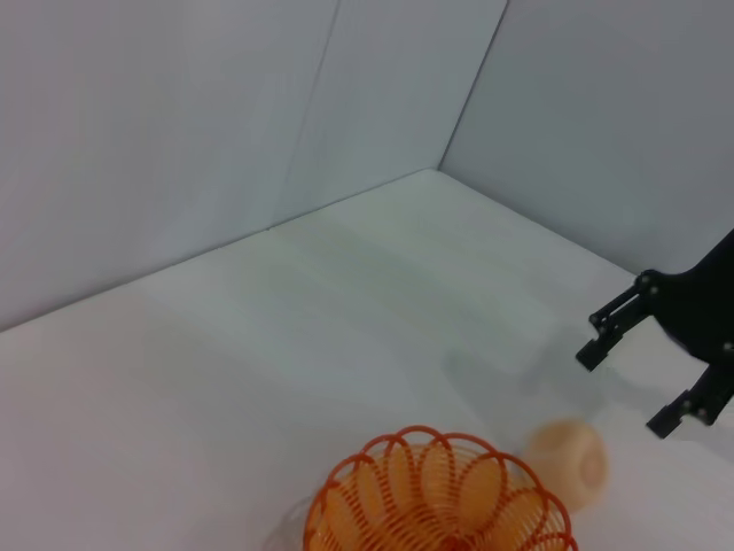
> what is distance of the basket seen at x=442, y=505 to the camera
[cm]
I'd estimate 42.7 centimeters.
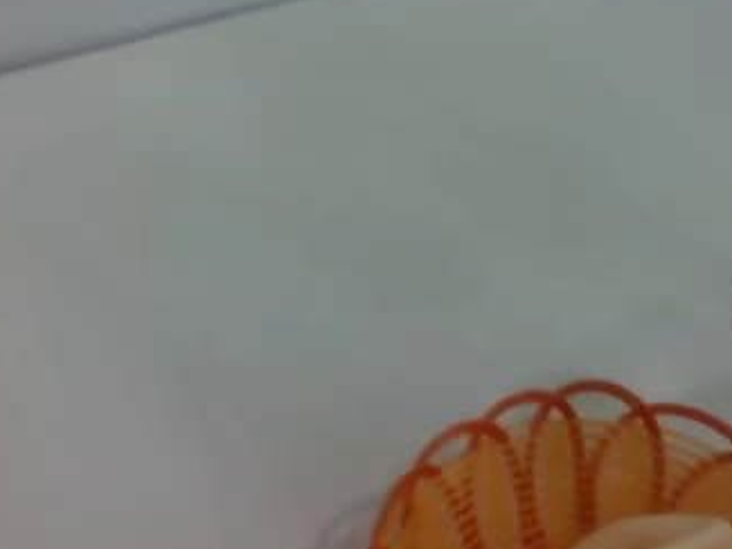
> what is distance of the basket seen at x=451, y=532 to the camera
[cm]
I'd estimate 38.3 centimeters.
